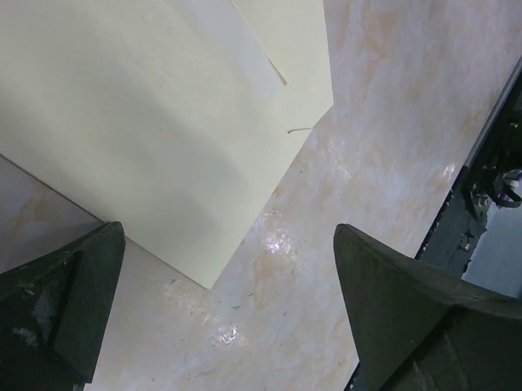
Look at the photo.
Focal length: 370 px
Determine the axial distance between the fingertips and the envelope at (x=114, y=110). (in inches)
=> 1.3 in more.
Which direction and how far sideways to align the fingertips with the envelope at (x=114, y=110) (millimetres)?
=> 43 mm to the left.
